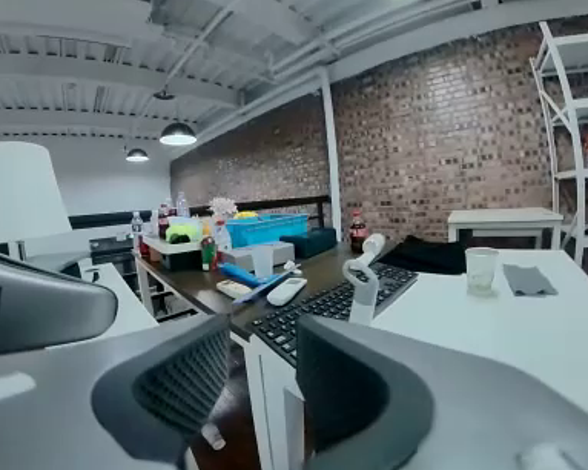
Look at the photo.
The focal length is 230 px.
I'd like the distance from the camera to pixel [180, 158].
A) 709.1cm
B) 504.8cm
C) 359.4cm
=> B
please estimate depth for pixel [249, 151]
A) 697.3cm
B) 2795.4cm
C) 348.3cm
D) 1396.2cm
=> C
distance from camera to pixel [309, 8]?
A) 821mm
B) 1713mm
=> B
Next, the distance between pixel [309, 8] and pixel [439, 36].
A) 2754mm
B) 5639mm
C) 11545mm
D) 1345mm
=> D
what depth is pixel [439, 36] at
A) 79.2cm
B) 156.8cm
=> B
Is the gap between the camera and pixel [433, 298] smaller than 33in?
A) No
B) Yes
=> B
